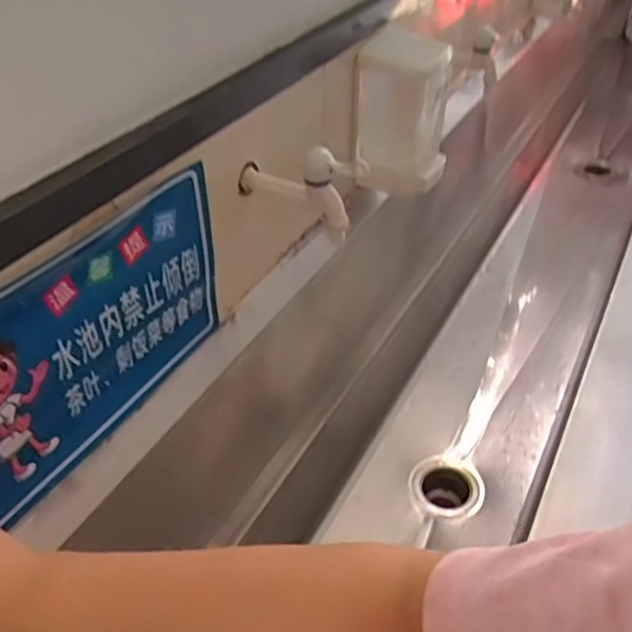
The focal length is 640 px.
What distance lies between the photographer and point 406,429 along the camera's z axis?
1.221 m

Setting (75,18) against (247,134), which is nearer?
(247,134)

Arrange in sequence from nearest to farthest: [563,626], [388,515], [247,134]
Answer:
[563,626], [247,134], [388,515]

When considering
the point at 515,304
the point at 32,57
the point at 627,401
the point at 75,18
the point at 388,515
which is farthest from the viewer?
the point at 515,304

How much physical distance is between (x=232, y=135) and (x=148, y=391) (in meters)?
0.347

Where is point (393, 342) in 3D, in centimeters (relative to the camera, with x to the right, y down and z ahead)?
(15.9, 5.5, 133.0)

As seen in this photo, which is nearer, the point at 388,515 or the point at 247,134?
the point at 247,134

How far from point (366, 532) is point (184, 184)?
0.717m

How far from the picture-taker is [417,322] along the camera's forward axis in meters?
1.314

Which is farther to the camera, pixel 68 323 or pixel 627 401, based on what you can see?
pixel 627 401

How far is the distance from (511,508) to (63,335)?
31.35 inches

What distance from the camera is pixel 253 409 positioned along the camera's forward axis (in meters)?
1.079

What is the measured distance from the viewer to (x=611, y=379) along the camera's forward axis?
0.968 m

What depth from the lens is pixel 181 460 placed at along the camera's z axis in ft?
3.403

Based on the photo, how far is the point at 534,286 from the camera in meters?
2.093

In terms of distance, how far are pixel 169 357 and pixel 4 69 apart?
1128 mm

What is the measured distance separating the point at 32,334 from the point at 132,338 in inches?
4.48

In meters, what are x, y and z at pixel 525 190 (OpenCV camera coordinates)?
(0.561, -0.338, 1.730)

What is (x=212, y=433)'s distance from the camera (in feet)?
3.454

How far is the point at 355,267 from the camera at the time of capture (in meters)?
1.125

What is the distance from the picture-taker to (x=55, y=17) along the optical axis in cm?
129.9

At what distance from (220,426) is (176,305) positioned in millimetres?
472

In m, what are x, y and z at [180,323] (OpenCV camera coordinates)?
(-0.135, 0.008, 0.640)
